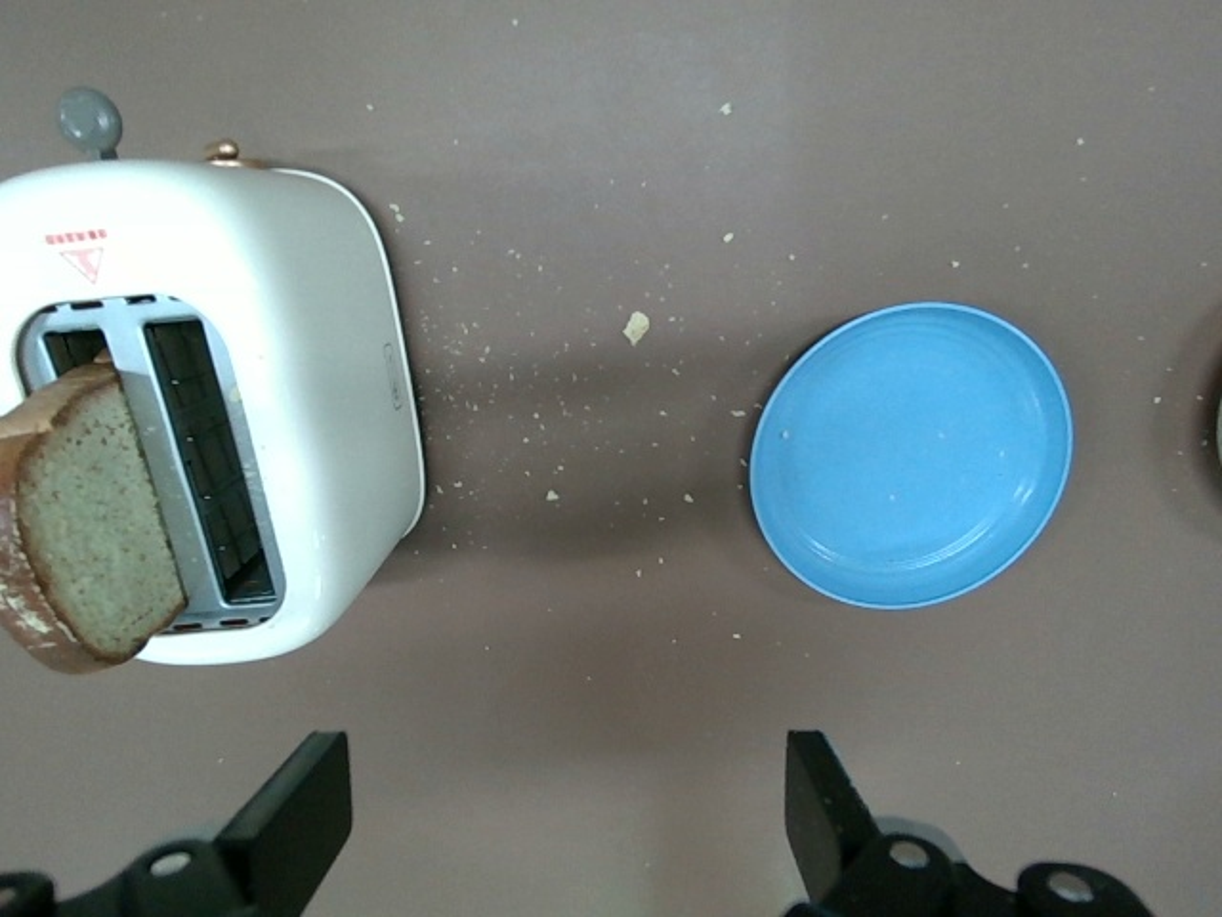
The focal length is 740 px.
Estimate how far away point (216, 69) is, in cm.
40.7
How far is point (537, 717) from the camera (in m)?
0.541
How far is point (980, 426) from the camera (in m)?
0.465
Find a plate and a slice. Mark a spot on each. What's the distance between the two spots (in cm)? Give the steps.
Plate: pixel (913, 447), depth ≈ 47.0 cm
Slice: pixel (90, 587), depth ≈ 27.6 cm
Difference in the image plane ≈ 39.1 cm
Depth difference = 47.0 − 27.6 = 19.4 cm
Total distance = √(difference in the image plane² + depth difference²) = √(39.1² + 19.4²) = 43.6 cm
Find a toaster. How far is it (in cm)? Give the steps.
Position in the image: (235, 291)
Edges: (168, 164), (248, 660)
Size in the image = √((248 − 168)² + (660 − 164)²) = 502 px
True size ≈ 21.4 cm
Distance from the camera = focal length × true size ÷ size in the image = 740 × 21.4 ÷ 502 = 31.5 cm
